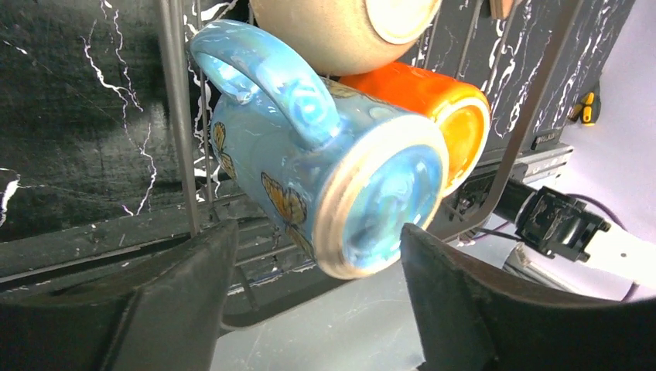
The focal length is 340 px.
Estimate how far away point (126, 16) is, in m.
0.176
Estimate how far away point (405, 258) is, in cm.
13.8
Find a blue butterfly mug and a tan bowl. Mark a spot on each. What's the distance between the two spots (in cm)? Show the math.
Blue butterfly mug: at (336, 158), depth: about 12.5 cm
Tan bowl: at (349, 35), depth: about 16.8 cm
Difference across the image: about 6.7 cm
Depth difference = 16.8 - 12.5 = 4.3 cm
Distance = sqrt(difference across the image^2 + depth difference^2) = sqrt(6.7^2 + 4.3^2) = 8.0 cm
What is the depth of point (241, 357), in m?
0.364
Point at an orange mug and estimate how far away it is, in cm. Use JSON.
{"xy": [425, 92], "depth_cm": 19.8}
